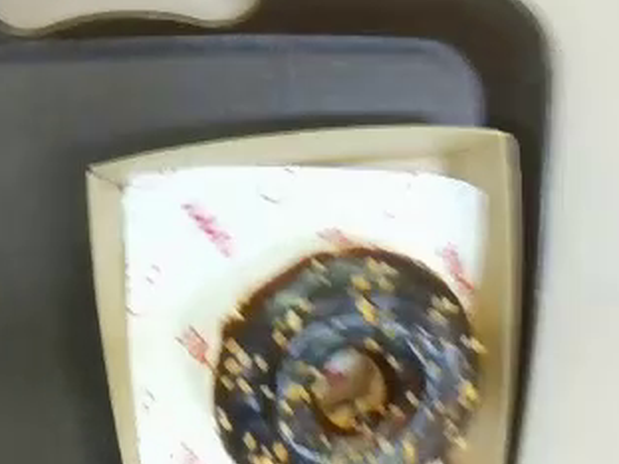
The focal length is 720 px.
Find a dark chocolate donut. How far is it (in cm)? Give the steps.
Position in the image: (370, 310)
Opposite edges: (225, 448), (461, 310)
Size in pixels = √((461 - 225)² + (448 - 310)²) = 273 px
True size ≈ 9.0 cm
Distance = focal length × true size / size in pixels = 720 × 9.0 / 273 = 23.7 cm
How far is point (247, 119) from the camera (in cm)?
23.5
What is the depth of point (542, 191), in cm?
22.7
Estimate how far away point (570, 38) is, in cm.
23.7
